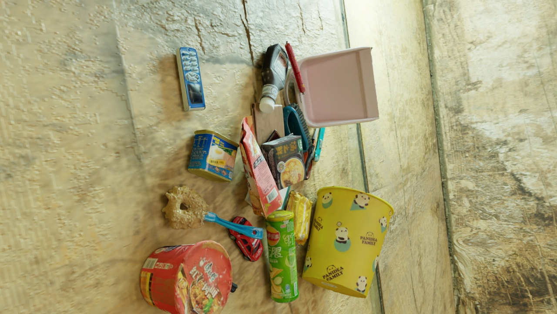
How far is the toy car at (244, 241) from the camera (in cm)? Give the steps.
Edges: (231, 219), (259, 258)
Physical size across the line of sight ≈ 10.7 cm
Size in the image = √((259 − 231)² + (258 − 219)²) = 48 px
Focal length ≈ 400 px
Depth = focal length × physical size / size in the image = 400 × 10.7 / 48 = 89.2 cm
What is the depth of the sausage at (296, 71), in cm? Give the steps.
Edges: (286, 42), (303, 94)
Physical size across the line of sight ≈ 14.6 cm
Size in the image = √((303 − 286)² + (94 − 42)²) = 55 px
Depth = focal length × physical size / size in the image = 400 × 14.6 / 55 = 106.2 cm
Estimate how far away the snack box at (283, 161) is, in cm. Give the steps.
Edges: (278, 138), (296, 183)
Physical size across the line of sight ≈ 11.9 cm
Size in the image = √((296 − 278)² + (183 − 138)²) = 48 px
Depth = focal length × physical size / size in the image = 400 × 11.9 / 48 = 99.2 cm
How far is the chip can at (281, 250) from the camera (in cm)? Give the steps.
Edges: (278, 209), (284, 302)
Physical size across the line of sight ≈ 22.8 cm
Size in the image = √((284 − 278)² + (302 − 209)²) = 93 px
Depth = focal length × physical size / size in the image = 400 × 22.8 / 93 = 98.1 cm
